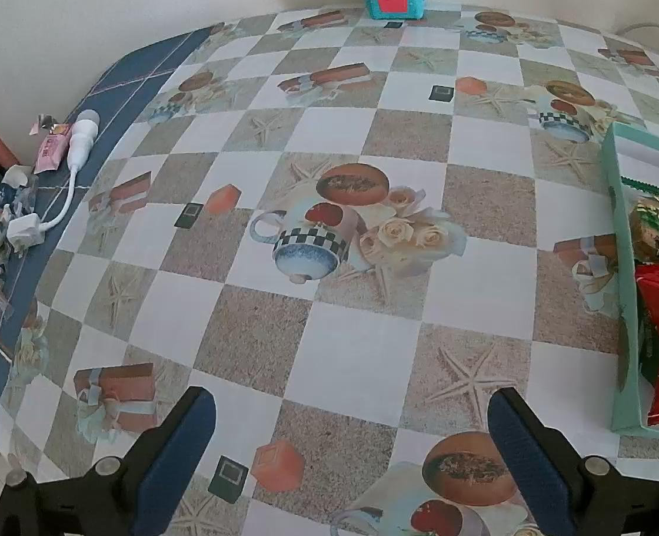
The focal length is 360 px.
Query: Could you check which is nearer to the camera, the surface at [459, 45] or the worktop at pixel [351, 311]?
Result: the worktop at pixel [351, 311]
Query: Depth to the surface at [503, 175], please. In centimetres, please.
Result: 23.6 cm
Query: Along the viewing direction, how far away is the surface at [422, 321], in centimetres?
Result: 20.1 cm
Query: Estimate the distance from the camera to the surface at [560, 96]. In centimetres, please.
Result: 26.6 cm
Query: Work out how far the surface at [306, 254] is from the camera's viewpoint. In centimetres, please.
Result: 23.9 cm
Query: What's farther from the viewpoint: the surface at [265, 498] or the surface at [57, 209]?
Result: the surface at [57, 209]
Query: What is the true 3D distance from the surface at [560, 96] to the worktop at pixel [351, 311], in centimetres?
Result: 28.8 cm
